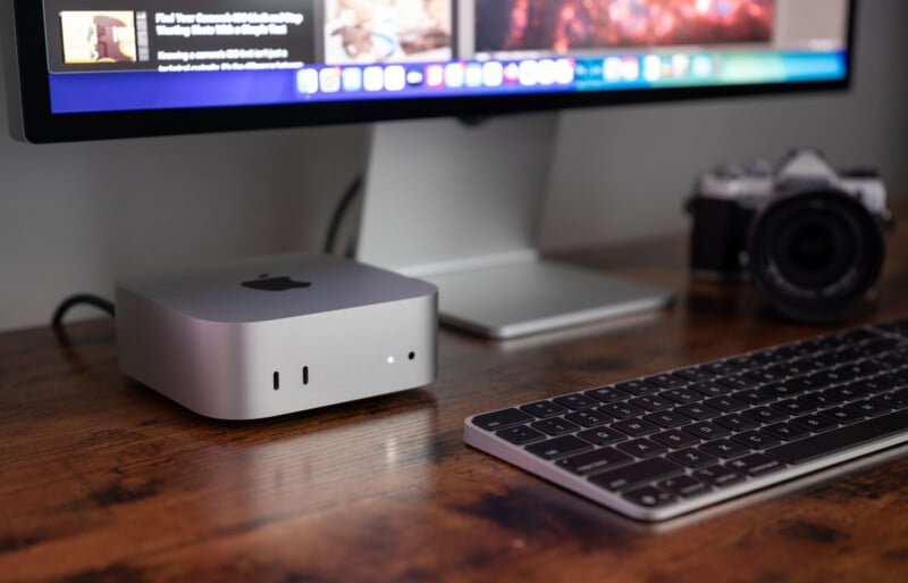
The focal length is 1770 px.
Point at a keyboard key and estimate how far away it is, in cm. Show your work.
Position in the image: (637, 474)
Opposite edges: (590, 481), (680, 466)
Apparent size = √((680 - 590)² + (481 - 466)²) = 91 px
Physical size ≈ 4.2 cm
Distance from the camera = focal length · physical size / apparent size = 1770 · 4.2 / 91 = 81.7 cm
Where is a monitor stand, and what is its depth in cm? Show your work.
Position in the image: (481, 227)
Opposite edges: (372, 139), (602, 318)
Apparent size = √((602 - 372)² + (318 - 139)²) = 291 px
Physical size ≈ 18.2 cm
Distance from the camera = focal length · physical size / apparent size = 1770 · 18.2 / 291 = 110.7 cm
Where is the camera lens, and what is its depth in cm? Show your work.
Position in the image: (815, 253)
Opposite edges: (754, 275), (881, 231)
Apparent size = √((881 - 754)² + (275 - 231)²) = 134 px
Physical size ≈ 8.1 cm
Distance from the camera = focal length · physical size / apparent size = 1770 · 8.1 / 134 = 107.0 cm
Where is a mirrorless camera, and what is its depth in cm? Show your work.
Position in the image: (792, 232)
Opposite edges: (688, 207), (883, 252)
Apparent size = √((883 - 688)² + (252 - 207)²) = 200 px
Physical size ≈ 12.2 cm
Distance from the camera = focal length · physical size / apparent size = 1770 · 12.2 / 200 = 108.0 cm
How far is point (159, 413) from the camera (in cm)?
90.8
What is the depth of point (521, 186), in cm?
113.8
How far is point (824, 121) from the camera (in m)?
1.489
